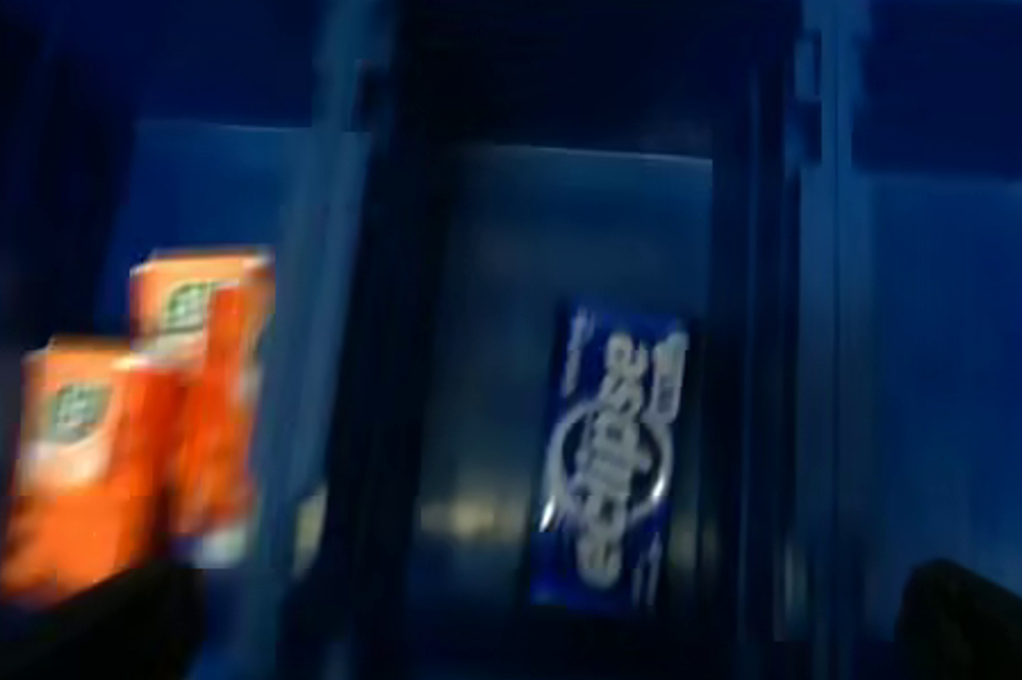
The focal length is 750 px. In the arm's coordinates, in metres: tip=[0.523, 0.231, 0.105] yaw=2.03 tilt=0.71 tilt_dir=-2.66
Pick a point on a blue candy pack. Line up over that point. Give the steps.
Blue candy pack: pixel (613, 453)
Where the gripper would land: (570, 530)
Offset right in the image ≈ 0.009 m
Offset up in the image ≈ 0.019 m
Image right, in the arm's axes = (cos(yaw), sin(yaw)) = (cos(2.03), sin(2.03)) = (-0.443, 0.896)
Image up, in the arm's axes = (-sin(yaw), cos(yaw)) = (-0.896, -0.443)
Move = offset right × image right + offset up × image up = 0.009 × (-0.443, 0.896) + 0.019 × (-0.896, -0.443) = (-0.021, 0.000) m
Target = tip + move = (0.523, 0.231) + (-0.021, 0.000) = (0.502, 0.231) m
Length of the move = √((-0.021)² + 0.000²) = 0.021 m
Lined up before moving (within 0.02 m)? 0.021 ≥ 0.02, so no
